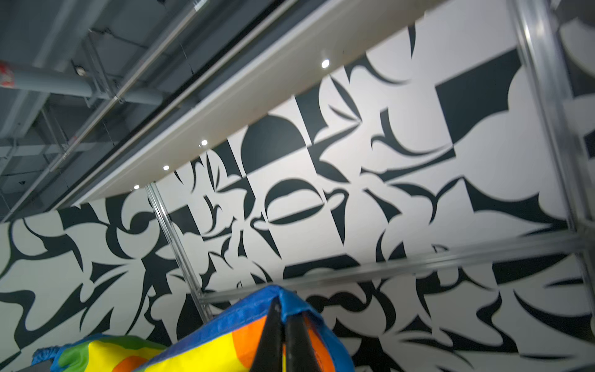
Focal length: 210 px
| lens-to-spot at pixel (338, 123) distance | 22 inches |
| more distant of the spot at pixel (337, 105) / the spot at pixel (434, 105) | The spot at pixel (337, 105) |
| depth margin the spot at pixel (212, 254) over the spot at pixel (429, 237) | 14 inches |
